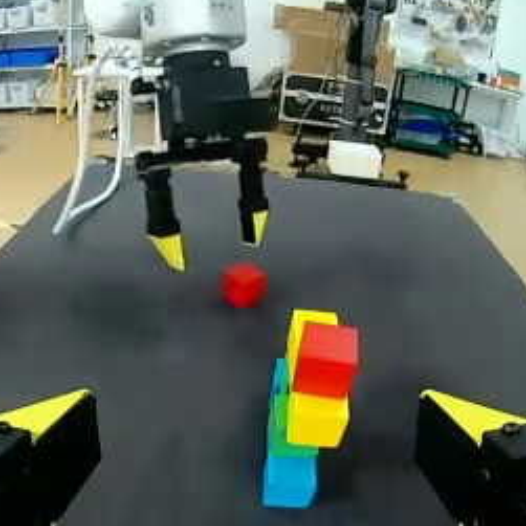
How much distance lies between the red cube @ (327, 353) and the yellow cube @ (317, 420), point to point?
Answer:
distance from the red cube @ (327, 353) to the yellow cube @ (317, 420) is roughly 4.0 centimeters
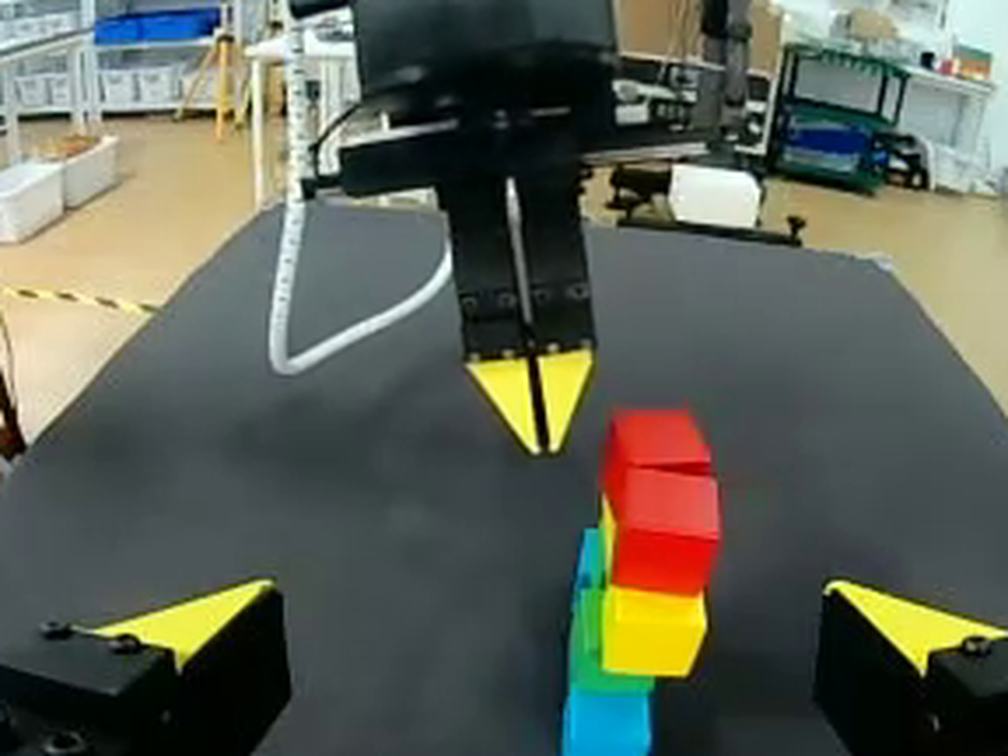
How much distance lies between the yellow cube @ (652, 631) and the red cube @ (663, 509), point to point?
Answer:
distance from the yellow cube @ (652, 631) to the red cube @ (663, 509) is roughly 4.2 centimeters
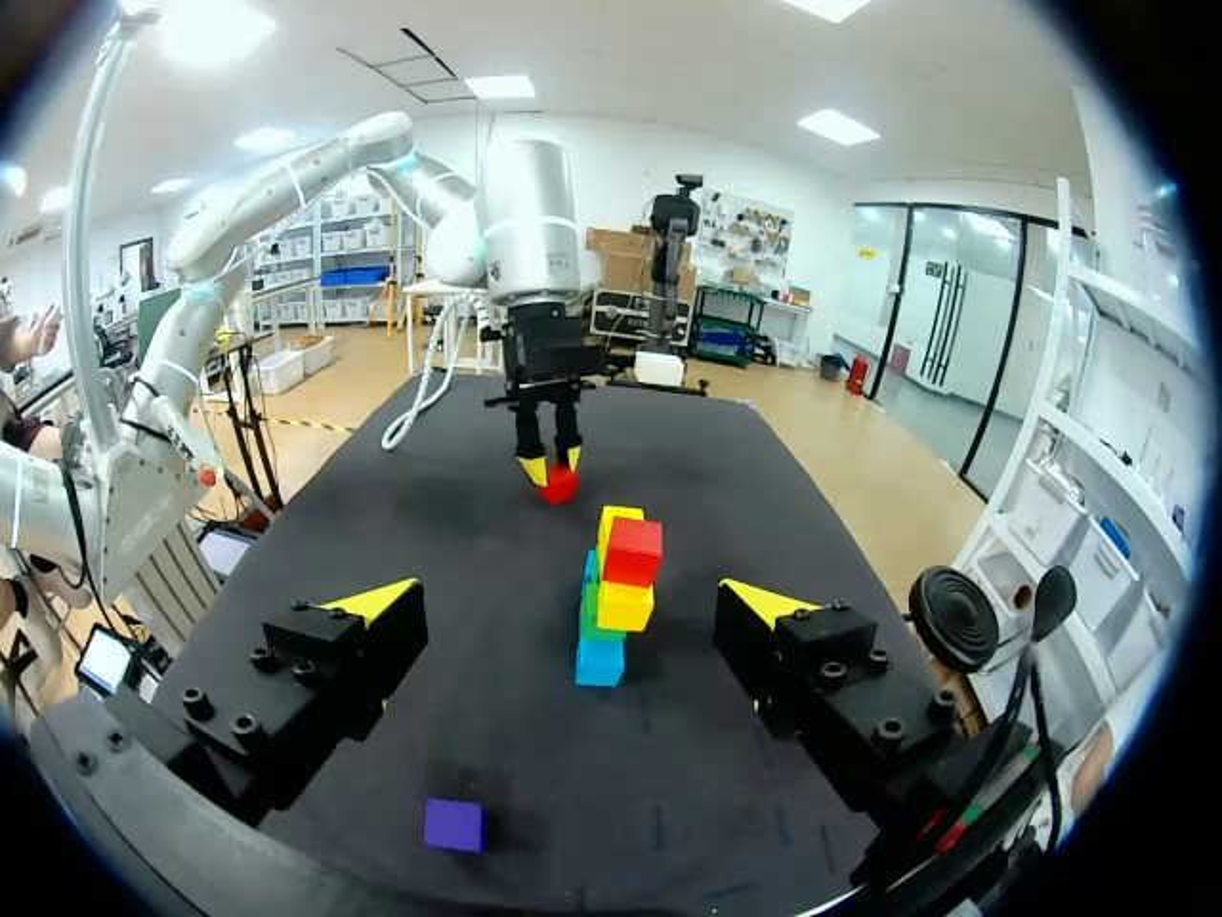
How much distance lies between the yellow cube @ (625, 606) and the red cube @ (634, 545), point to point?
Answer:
distance from the yellow cube @ (625, 606) to the red cube @ (634, 545) is roughly 4.0 centimeters
